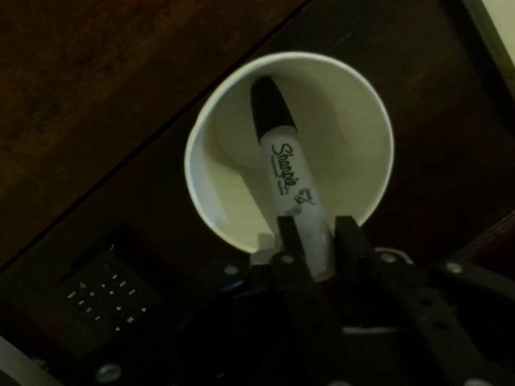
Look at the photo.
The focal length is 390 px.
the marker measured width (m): 0.02
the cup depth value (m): 0.20
